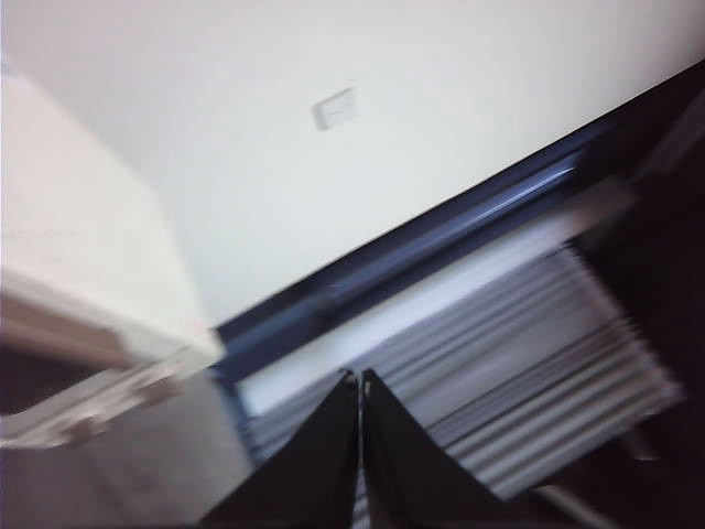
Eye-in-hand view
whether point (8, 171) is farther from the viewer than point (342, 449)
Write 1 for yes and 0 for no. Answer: 1
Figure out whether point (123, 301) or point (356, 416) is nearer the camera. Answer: Point (356, 416).
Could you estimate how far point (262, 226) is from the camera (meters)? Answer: 1.208 m.
